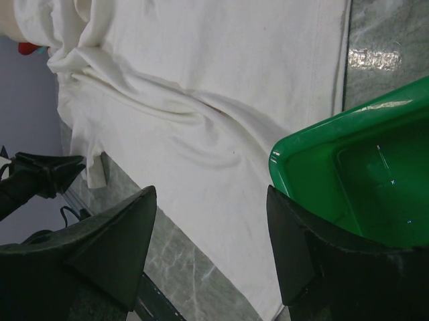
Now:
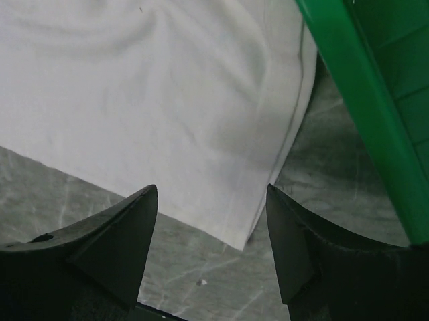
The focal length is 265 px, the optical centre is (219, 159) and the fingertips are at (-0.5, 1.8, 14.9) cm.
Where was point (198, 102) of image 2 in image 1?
[256, 212]
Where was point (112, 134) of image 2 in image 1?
[205, 212]
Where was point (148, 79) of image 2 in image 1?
[230, 190]
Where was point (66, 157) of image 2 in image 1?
[177, 214]
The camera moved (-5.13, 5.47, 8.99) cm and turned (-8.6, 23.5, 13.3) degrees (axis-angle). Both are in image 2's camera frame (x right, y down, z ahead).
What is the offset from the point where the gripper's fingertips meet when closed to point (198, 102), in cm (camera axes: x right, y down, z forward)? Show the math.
In image 1: (256, 212)
Lens distortion: small
Without the rotation = (256, 212) rotated by (8.6, -23.5, -13.3) degrees = (153, 175)
Parallax in y = 175 - 102 = 73 px
Pixels from centre = 175 - 159 = 16 px
Depth = (focal length · move down - pixels from centre · move ahead) / parallax = (265 · 5.47 - 16 · 8.99) / 73 = (1449.55 - 143.84) / 73 = 1305.71 / 73 = 17.9 cm
Right of the camera = (x - centre x) · depth / focal length = (198 - 219) · 17.9 / 265 = -1.4 cm
Down from the camera = (y - centre y) · depth / focal length = (102 - 159) · 17.9 / 265 = -3.9 cm
From the fingertips = (right, down, depth) - fingertips = (-1.4, -3.9, 17.9) - (-0.5, 1.8, 14.9) = (-0.9, -5.7, 3.0) cm
Between the fingers? no
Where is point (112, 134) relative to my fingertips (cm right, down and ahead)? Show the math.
In image 1: (205, 212)
Lens distortion: small
Without the rotation = (205, 212) rotated by (8.6, -23.5, -13.3) degrees = (99, 190)
Parallax in y = 190 - 134 = 56 px
Pixels from centre = 190 - 159 = 31 px
Depth = (focal length · move down - pixels from centre · move ahead) / parallax = (265 · 5.47 - 31 · 8.99) / 56 = (1449.55 - 278.69) / 56 = 1170.86 / 56 = 20.9 cm
Right of the camera = (x - centre x) · depth / focal length = (112 - 219) · 20.9 / 265 = -8.4 cm
Down from the camera = (y - centre y) · depth / focal length = (134 - 159) · 20.9 / 265 = -2.0 cm
From the fingertips = (right, down, depth) - fingertips = (-8.4, -2.0, 20.9) - (-0.5, 1.8, 14.9) = (-7.9, -3.8, 6.0) cm
Between the fingers? no
